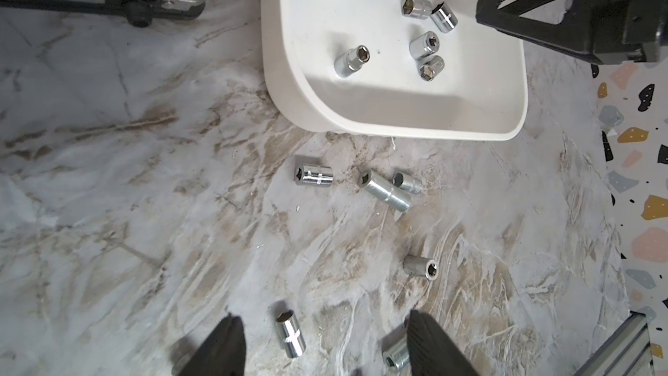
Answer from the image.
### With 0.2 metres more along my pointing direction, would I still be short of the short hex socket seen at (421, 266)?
no

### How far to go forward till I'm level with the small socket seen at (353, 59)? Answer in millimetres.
181 millimetres from the fingertips.

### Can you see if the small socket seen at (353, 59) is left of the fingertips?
no

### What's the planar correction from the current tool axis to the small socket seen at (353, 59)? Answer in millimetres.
The in-plane displacement from the gripper axis to the small socket seen at (353, 59) amounts to 19 millimetres right and 40 millimetres up.

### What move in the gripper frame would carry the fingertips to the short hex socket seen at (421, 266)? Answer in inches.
It's 3.1 inches right, 4.3 inches down and 5.2 inches forward.

